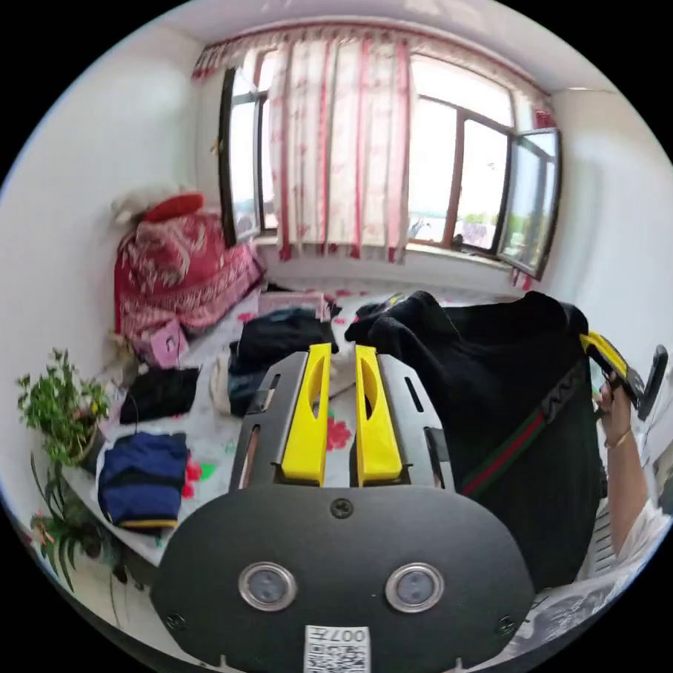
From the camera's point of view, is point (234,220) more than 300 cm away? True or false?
False.
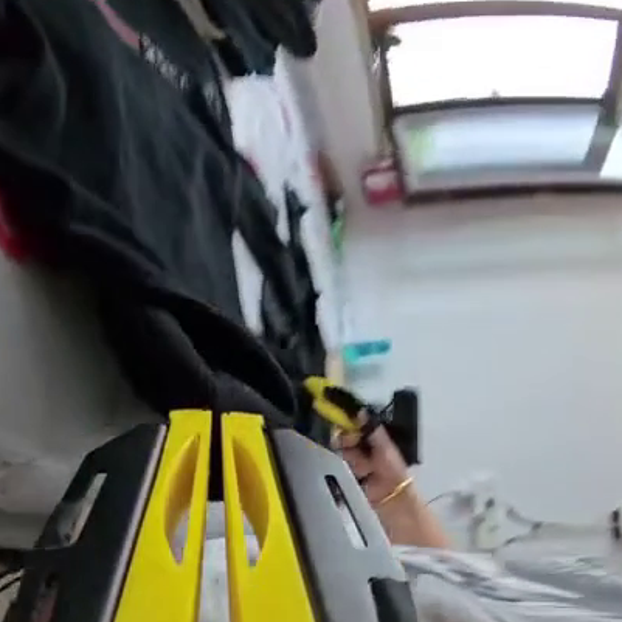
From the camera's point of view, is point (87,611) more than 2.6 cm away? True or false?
True.
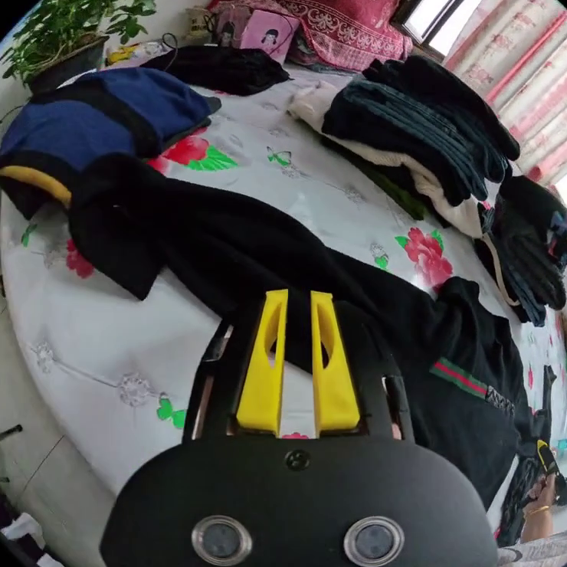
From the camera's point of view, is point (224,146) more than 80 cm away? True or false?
False.
